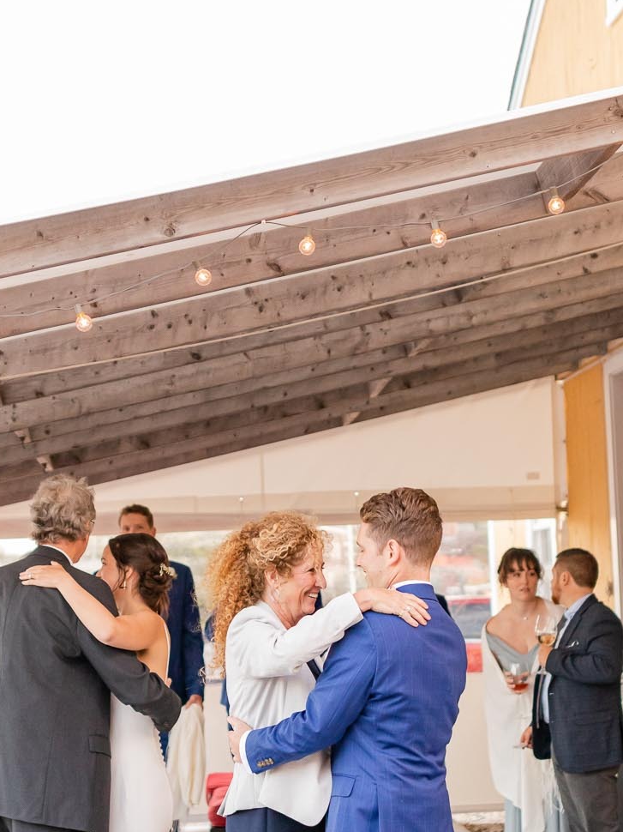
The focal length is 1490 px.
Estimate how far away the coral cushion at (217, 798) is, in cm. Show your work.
Opposite edges: (221, 772), (212, 826)
Real span: about 29.3 cm
Apparent span = sqrt((221 - 212)^2 + (826 - 772)^2) = 55 px
Depth = focal length * real span / apparent span = 1490 * 29.3 / 55 = 793.8 cm
